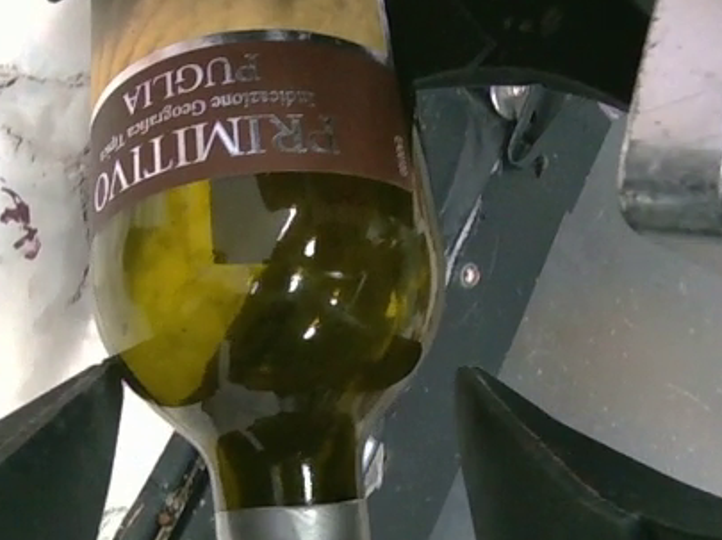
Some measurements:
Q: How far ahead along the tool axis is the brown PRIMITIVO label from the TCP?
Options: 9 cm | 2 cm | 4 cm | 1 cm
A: 2 cm
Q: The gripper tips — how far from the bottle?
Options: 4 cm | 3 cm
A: 4 cm
